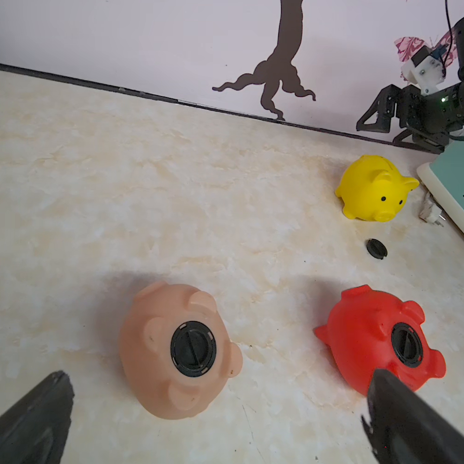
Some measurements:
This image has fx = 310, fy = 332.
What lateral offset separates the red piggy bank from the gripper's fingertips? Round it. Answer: That's 17 cm to the right.
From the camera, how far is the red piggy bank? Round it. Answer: 34 cm from the camera.
